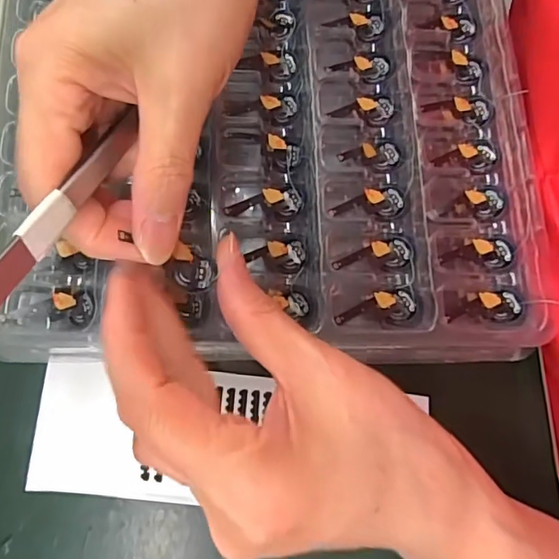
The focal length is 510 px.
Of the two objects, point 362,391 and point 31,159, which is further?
point 362,391

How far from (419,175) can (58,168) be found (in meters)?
0.17

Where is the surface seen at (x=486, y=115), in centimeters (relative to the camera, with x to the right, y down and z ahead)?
(10.6, -8.6, 26.5)

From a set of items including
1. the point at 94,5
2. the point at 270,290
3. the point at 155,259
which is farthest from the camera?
the point at 270,290

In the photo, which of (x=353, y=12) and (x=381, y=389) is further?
(x=353, y=12)

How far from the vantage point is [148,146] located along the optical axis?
0.15 meters

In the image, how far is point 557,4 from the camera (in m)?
0.23

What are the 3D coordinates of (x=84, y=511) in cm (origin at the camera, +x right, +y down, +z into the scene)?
(-9.4, 10.8, 25.9)

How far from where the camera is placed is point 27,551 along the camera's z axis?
0.26 m

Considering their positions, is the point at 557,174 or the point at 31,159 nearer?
the point at 31,159

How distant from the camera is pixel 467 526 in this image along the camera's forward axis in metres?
0.19

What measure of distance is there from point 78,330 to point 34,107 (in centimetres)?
11.6

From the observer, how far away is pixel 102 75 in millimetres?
143

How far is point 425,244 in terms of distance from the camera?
0.826 feet

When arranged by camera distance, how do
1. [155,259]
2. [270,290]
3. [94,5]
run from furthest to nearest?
[270,290] > [155,259] > [94,5]

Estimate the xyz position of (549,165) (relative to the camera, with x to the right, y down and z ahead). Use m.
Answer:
(0.128, -0.057, 0.256)

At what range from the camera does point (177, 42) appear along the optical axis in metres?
0.14

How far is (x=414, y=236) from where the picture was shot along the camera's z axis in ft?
0.83

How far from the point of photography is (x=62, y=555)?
10.20 inches

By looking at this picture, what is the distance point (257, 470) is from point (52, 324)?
119mm

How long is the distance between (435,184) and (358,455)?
0.453 ft
